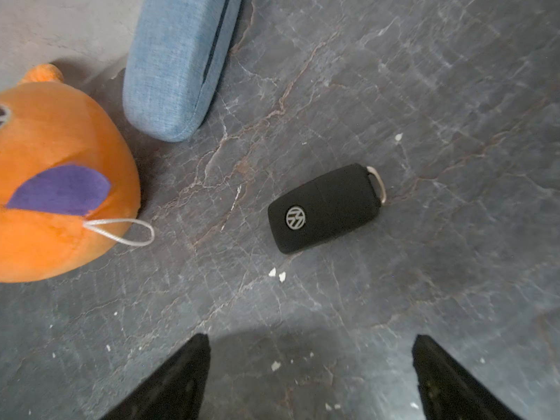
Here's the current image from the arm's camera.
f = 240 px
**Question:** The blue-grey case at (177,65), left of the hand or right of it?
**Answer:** left

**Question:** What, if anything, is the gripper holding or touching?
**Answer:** The gripper is open and is not holding anything.

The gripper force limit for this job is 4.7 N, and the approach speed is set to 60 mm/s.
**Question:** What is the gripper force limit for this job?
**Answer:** 4.7 N

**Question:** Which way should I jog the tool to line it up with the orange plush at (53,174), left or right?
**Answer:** left

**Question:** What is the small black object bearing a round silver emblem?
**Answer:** It is a Volkswagen car key fob.

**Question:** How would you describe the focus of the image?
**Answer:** Slightly soft overall

